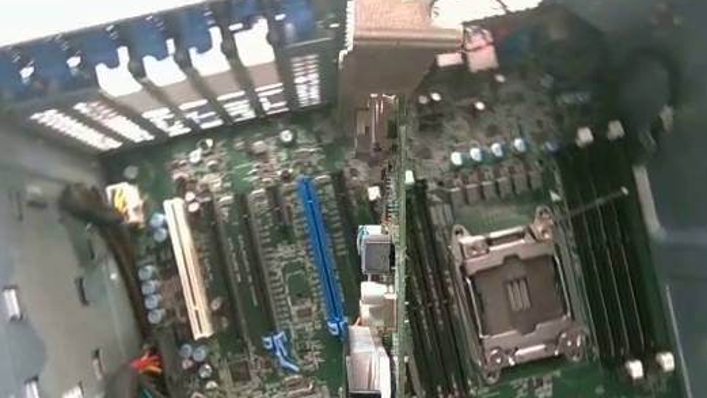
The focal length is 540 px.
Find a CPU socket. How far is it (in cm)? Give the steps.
Position in the image: (512, 290)
Opposite edges: (498, 231), (533, 361)
Span in the image = √((533 − 498)² + (361 − 231)²) = 135 px
Physical span ≈ 8.5 cm
Depth = focal length × physical span ÷ span in the image = 540 × 8.5 ÷ 135 = 34.0 cm
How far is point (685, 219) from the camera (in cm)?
30.7
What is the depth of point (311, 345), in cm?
33.7
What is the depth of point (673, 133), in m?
0.300
